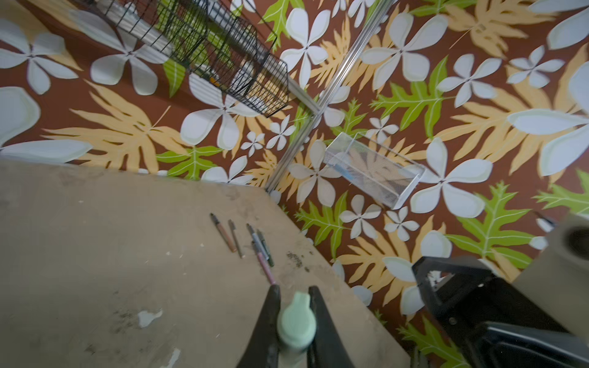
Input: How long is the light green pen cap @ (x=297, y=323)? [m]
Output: 0.019 metres.
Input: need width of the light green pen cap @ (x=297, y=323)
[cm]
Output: 1.2 centimetres.
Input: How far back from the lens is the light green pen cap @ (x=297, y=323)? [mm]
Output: 66 millimetres.
